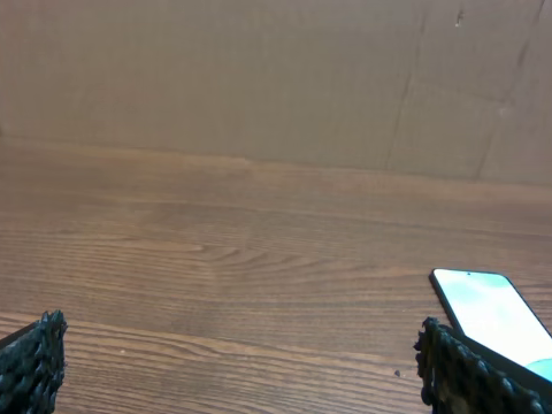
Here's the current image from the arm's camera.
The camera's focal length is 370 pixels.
Prompt: how far away is point (222, 291) from the camera in this shot
Response: 34.5 cm

Prompt: how far away is point (320, 313) from the camera in this shot
Response: 33.4 cm

Prompt: how far away is point (200, 194) from the camera in this shot
Response: 50.1 cm

Prompt: how far away is point (207, 201) from the camera in this shot
Response: 48.7 cm

Prompt: how far away is point (251, 391) from the camera in this shot
Response: 26.2 cm

Prompt: how far away is point (531, 129) from the camera in this shot
Response: 58.8 cm

